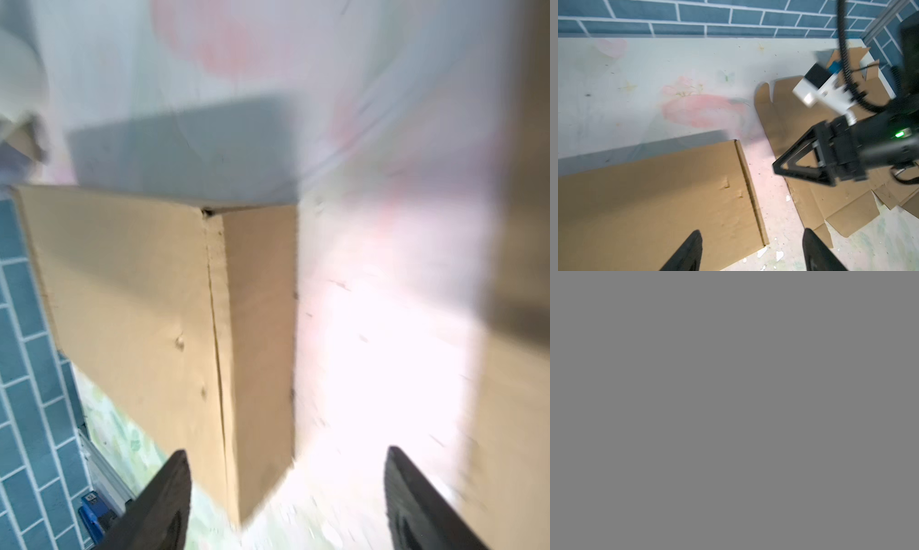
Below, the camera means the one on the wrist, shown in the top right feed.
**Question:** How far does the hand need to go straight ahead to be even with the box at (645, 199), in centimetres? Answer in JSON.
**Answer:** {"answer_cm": 8.8}

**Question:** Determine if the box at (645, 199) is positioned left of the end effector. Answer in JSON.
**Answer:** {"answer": true}

